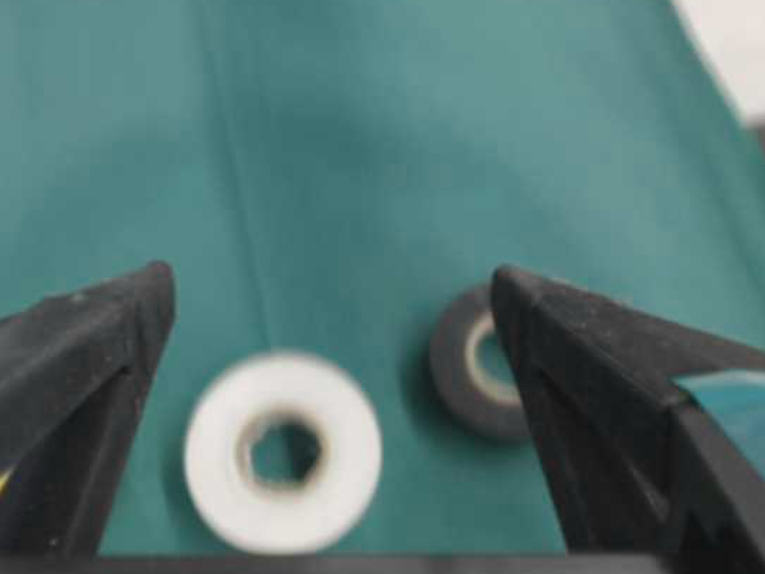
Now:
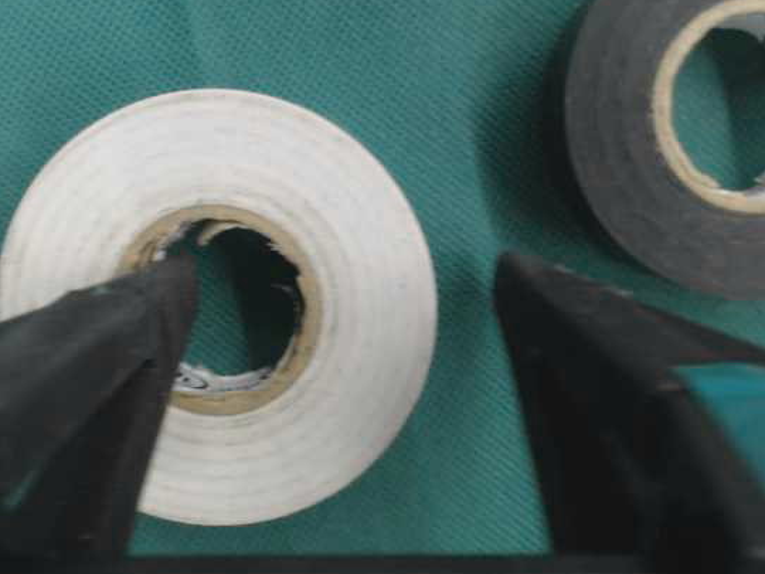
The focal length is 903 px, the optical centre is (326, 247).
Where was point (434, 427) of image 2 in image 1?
[390, 529]
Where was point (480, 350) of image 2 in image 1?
[410, 489]
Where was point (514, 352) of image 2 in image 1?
on the gripper
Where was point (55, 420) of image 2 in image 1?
on the gripper
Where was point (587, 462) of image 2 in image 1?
on the gripper
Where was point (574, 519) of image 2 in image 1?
on the gripper
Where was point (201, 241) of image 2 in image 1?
[277, 436]
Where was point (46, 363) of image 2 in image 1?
on the gripper
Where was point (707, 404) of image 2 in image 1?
on the gripper
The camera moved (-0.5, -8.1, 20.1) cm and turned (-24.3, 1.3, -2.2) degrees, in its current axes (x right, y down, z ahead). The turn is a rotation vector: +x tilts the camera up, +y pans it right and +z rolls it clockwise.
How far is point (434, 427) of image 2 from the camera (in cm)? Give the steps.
Same point in image 1: (390, 529)
Lens distortion: small
With the camera's turn undone = (390, 529) rotated by (24.3, -1.3, 2.2) degrees = (364, 139)
Parallax in y = 139 - 427 = -288 px
Pixels from centre = 139 - 247 = -108 px
Depth = (focal length * move down - pixels from centre * move ahead) / parallax = (903 * (-8.1) - (-108) * 20.1) / (-288) = (-7314.3 - (-2170.8)) / (-288) = -5143.5 / (-288) = 17.9 cm
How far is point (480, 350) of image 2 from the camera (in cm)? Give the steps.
Same point in image 1: (410, 489)
Lens distortion: small
With the camera's turn undone = (410, 489) rotated by (24.3, -1.3, 2.2) degrees = (386, 102)
Parallax in y = 102 - 350 = -248 px
Pixels from centre = 102 - 247 = -145 px
Depth = (focal length * move down - pixels from centre * move ahead) / parallax = (903 * (-8.1) - (-145) * 20.1) / (-248) = (-7314.3 - (-2914.5)) / (-248) = -4399.8 / (-248) = 17.7 cm
